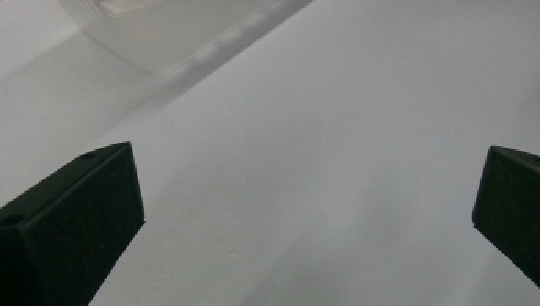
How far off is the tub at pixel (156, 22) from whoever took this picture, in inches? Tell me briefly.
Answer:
It's roughly 8.3 inches from the lens.
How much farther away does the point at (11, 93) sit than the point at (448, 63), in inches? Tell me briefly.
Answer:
Approximately 1.7 inches.
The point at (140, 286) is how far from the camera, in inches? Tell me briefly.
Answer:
5.9 inches from the camera.
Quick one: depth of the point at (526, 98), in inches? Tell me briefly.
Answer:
It's about 7.3 inches away.
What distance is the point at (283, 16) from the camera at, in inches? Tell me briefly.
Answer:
Close to 10.5 inches.
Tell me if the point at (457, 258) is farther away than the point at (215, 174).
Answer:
Nope
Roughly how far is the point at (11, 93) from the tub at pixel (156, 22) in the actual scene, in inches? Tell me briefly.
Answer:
Just about 5.2 inches.
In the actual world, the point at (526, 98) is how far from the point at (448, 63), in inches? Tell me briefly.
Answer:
roughly 1.9 inches
